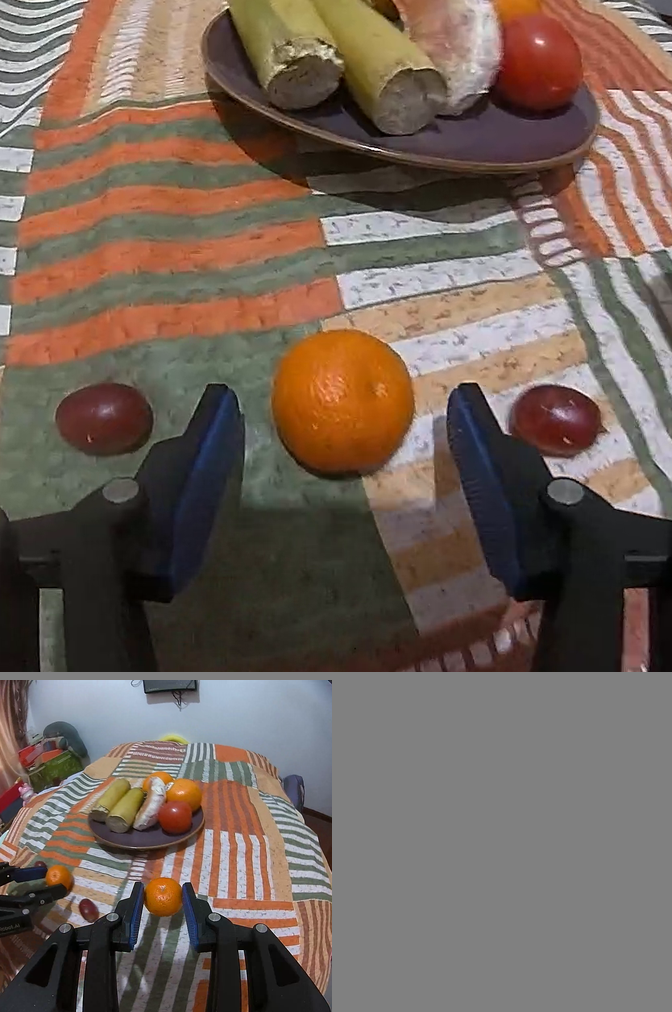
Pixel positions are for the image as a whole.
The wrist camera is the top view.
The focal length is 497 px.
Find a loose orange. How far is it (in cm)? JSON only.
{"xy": [343, 399], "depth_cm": 11.3}
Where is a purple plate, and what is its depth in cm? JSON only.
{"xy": [474, 142], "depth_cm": 19.5}
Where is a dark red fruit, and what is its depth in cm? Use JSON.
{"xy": [103, 417], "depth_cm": 11.9}
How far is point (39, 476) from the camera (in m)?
0.11
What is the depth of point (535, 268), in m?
0.17
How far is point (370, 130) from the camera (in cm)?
18.9
